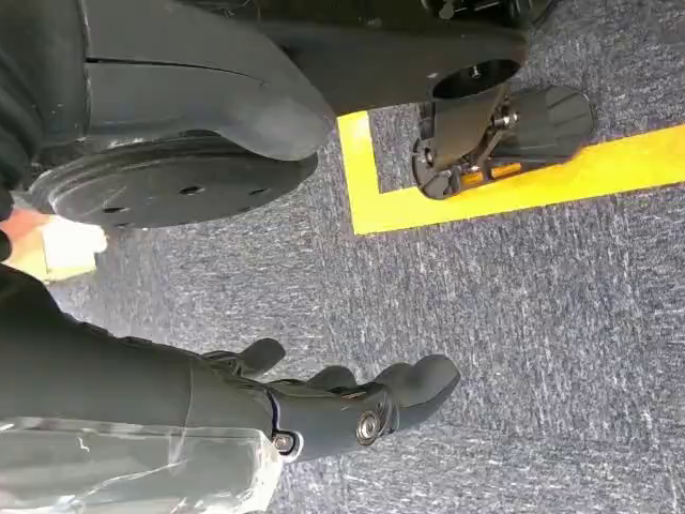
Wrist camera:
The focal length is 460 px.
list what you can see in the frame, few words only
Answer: black robot hand, dark robot body parts, yellow floor marking, grey carpet
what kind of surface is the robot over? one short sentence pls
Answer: It's over a grey, speckled carpeted floor.
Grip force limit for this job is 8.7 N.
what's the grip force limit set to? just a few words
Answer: 8.7 N
I want to know how far pixel (x=588, y=408) is from pixel (x=177, y=185). I need it in centimeters.
Answer: 59.3
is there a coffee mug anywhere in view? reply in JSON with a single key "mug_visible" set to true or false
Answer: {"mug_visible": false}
